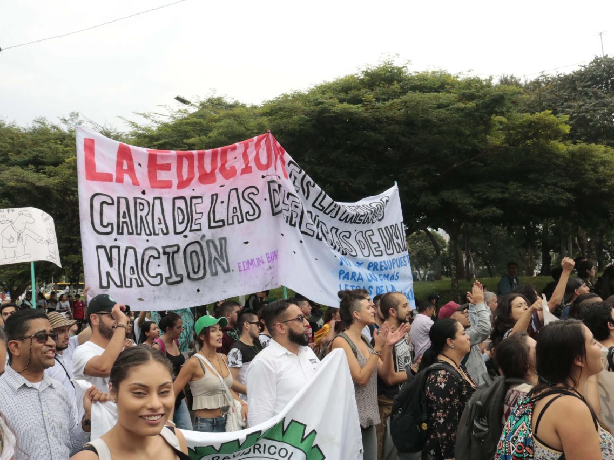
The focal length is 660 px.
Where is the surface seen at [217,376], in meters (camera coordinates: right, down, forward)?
(-0.80, 1.31, 5.86)

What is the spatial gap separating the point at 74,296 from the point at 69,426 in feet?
105

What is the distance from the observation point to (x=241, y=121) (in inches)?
736

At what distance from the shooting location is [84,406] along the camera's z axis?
134 inches

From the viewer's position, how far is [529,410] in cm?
318

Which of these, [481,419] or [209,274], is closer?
[481,419]

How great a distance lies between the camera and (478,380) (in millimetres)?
5761

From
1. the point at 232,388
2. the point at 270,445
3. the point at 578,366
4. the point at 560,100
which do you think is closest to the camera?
the point at 578,366

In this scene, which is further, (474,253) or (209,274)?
(474,253)

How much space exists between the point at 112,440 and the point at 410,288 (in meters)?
6.86

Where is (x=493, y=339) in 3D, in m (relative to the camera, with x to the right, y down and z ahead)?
(1.81, 1.07, 6.40)

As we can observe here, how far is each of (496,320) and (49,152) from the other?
23.7 meters

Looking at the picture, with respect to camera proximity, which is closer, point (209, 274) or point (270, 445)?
point (270, 445)

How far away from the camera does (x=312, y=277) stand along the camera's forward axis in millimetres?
7681

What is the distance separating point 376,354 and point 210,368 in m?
1.61

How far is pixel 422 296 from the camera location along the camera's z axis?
24741 millimetres

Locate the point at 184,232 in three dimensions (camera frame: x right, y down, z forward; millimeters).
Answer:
(-1289, 23, 6884)

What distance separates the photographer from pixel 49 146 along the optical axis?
26.7 m

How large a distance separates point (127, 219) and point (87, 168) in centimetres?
63

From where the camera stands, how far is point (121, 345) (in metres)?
4.40

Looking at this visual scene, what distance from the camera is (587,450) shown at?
2.94m

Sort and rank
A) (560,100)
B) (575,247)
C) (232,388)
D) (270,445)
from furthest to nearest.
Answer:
(575,247), (560,100), (232,388), (270,445)

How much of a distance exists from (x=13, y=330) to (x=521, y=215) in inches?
686
